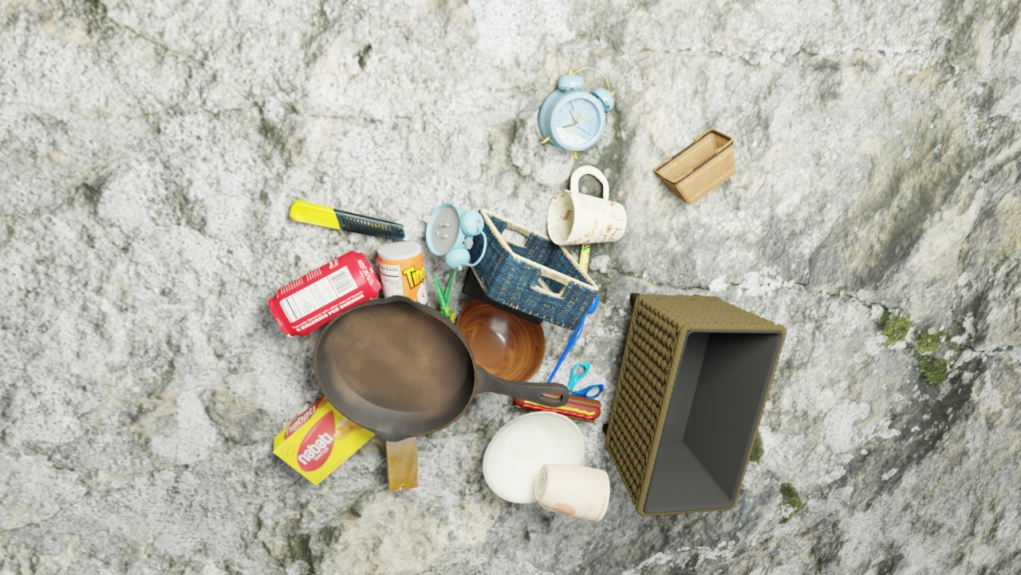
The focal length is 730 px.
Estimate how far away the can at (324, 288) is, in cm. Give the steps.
Endpoints: (275, 321), (374, 269)
Actual size ≈ 15.5 cm
Size in the image = sqrt((374 - 275)^2 + (321 - 269)^2) = 112 px
Depth = focal length * actual size / size in the image = 730 * 15.5 / 112 = 101.0 cm
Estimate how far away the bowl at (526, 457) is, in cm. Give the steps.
Endpoints: (483, 456), (585, 456)
Actual size ≈ 17.1 cm
Size in the image = 585 - 483 = 102 px
Depth = focal length * actual size / size in the image = 730 * 17.1 / 102 = 122.4 cm
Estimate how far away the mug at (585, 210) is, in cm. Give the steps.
Endpoints: (585, 165), (585, 244)
Actual size ≈ 11.9 cm
Size in the image = 244 - 165 = 79 px
Depth = focal length * actual size / size in the image = 730 * 11.9 / 79 = 110.0 cm
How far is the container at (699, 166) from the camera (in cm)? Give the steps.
Endpoints: (666, 186), (732, 138)
Actual size ≈ 12.4 cm
Size in the image = sqrt((732 - 666)^2 + (186 - 138)^2) = 82 px
Depth = focal length * actual size / size in the image = 730 * 12.4 / 82 = 110.4 cm
